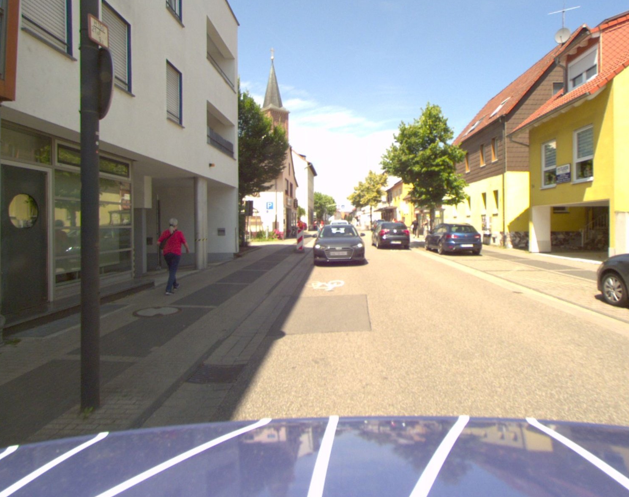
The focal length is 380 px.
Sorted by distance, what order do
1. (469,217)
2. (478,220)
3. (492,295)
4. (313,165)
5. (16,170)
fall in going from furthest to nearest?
(313,165) → (469,217) → (478,220) → (492,295) → (16,170)

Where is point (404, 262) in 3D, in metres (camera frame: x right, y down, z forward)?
(3.51, 0.50, 14.69)

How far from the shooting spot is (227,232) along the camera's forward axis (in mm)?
16154

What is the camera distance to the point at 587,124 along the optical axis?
41.8ft

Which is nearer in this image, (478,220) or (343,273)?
(343,273)

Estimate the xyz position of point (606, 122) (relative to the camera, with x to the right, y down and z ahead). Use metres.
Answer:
(9.60, -4.09, 11.81)

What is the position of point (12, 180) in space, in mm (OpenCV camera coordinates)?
(-4527, -1046, 6014)

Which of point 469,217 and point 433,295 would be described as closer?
point 433,295

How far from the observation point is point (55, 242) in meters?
7.28

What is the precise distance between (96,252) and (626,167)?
1500 cm

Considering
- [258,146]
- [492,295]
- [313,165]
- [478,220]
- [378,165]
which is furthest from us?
[313,165]

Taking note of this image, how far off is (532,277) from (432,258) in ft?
20.3

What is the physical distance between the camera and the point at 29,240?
639 centimetres

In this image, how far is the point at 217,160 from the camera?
44.3ft

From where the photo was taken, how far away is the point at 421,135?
63.9ft

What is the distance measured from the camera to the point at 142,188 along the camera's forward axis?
12.2 metres

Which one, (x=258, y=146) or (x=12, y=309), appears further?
(x=258, y=146)

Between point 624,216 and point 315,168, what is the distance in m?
52.8

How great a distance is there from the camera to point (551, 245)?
19552 mm

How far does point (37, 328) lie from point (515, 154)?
68.0 ft

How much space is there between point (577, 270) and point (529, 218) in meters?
8.91

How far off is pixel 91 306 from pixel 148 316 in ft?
3.68

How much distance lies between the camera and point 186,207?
16.2m
